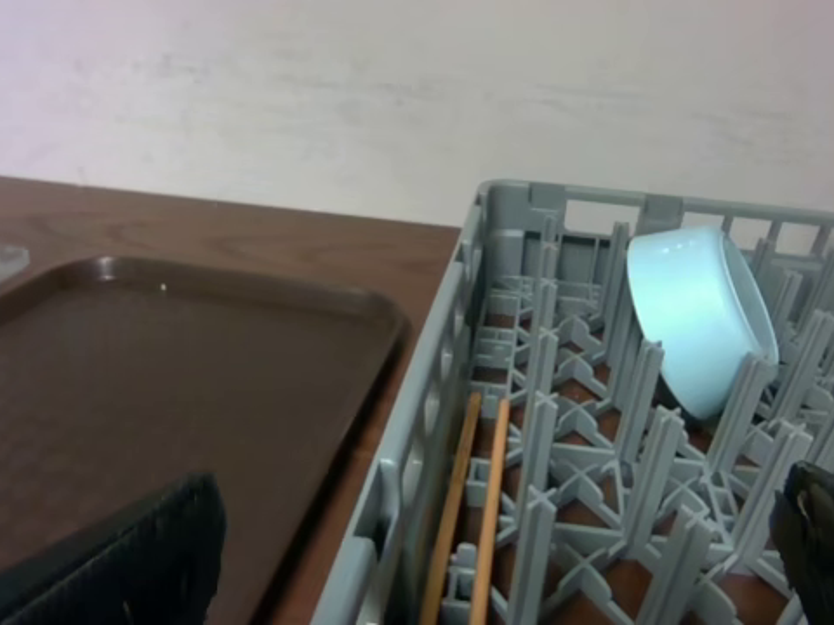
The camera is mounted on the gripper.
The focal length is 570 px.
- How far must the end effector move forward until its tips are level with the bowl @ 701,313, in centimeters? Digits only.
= 20.7
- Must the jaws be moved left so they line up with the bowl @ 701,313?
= No.
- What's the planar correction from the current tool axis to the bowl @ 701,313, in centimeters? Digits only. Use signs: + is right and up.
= [11.3, -5.8]
